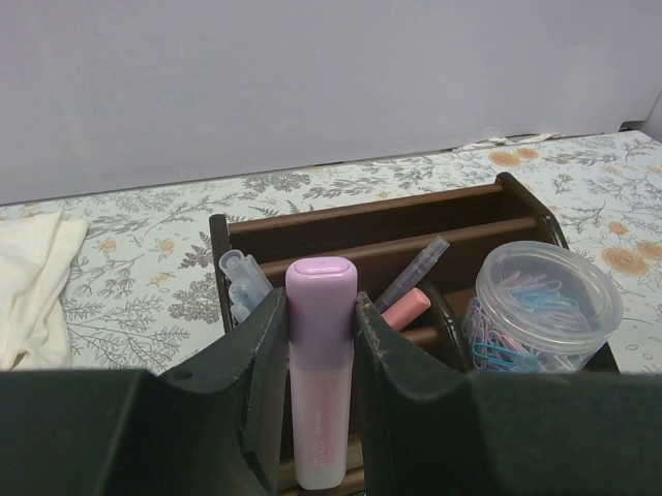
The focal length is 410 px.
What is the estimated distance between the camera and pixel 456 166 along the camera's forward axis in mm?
524

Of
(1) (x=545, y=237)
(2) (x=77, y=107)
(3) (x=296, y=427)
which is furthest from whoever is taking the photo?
(2) (x=77, y=107)

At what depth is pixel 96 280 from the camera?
14.47 inches

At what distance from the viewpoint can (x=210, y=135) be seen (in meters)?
0.49

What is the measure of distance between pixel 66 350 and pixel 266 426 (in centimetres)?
27.8

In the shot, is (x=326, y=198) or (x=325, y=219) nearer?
(x=325, y=219)

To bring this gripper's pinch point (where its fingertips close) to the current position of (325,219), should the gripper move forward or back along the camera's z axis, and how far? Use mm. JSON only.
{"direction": "forward", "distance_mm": 78}

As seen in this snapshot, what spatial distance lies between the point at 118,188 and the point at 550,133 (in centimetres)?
63.0

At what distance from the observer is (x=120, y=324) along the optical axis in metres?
0.33

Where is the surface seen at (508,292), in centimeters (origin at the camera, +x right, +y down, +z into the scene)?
(9.1, 2.0, 19.9)

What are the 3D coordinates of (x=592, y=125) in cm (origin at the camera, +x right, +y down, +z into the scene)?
(42.5, -19.9, 63.2)

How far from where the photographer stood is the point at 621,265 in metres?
0.39

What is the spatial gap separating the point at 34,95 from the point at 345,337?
451 mm

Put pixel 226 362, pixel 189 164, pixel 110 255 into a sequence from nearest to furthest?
pixel 226 362
pixel 110 255
pixel 189 164

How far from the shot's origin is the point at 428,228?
0.25 metres

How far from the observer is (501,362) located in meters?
0.19

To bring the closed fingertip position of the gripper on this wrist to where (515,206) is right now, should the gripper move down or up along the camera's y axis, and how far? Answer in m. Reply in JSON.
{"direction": "up", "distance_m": 0.045}

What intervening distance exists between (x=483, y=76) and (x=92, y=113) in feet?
1.59

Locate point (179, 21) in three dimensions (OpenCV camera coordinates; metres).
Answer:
(-0.144, -0.232, 0.404)

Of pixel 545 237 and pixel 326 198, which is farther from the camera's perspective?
pixel 326 198

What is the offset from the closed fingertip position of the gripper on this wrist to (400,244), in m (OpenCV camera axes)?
(0.042, -0.022, 0.063)

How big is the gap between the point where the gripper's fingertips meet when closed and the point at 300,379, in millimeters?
31

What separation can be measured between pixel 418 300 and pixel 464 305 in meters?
0.05

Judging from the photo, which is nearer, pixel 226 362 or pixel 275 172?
pixel 226 362

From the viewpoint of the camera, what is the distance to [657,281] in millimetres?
378

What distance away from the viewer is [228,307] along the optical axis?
0.586 ft

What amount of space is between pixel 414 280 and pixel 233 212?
0.28 m
